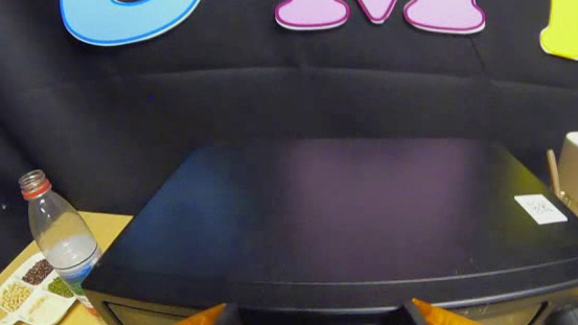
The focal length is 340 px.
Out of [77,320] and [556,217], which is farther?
[77,320]

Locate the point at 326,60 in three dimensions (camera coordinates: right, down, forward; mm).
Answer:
(60, -195, 534)

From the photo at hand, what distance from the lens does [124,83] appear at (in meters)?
0.550

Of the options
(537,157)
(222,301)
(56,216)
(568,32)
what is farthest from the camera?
(537,157)

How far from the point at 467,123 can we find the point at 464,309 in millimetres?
540

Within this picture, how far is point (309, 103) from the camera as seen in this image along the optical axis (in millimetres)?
568

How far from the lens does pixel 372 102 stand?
56.5 cm

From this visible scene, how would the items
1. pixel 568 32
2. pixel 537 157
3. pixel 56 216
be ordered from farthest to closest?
1. pixel 537 157
2. pixel 568 32
3. pixel 56 216

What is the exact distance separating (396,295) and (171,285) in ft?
0.377

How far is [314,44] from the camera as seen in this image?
522 millimetres

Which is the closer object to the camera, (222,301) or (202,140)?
(222,301)

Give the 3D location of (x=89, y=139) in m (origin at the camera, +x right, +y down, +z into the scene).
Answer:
(-0.412, -0.052, 0.601)

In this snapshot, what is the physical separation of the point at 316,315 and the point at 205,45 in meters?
0.512

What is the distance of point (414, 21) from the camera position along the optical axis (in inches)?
19.40

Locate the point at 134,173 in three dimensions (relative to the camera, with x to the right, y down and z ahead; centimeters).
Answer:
(-31.6, 2.7, 63.5)

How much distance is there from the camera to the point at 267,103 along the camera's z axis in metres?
0.568

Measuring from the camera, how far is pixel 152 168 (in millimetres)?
629

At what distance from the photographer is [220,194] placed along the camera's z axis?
253mm

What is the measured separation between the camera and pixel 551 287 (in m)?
0.127

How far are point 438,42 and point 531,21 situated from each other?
22.9 centimetres

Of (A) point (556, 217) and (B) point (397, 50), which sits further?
(B) point (397, 50)

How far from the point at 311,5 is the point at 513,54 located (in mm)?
399

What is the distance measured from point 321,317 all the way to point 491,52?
0.607 metres
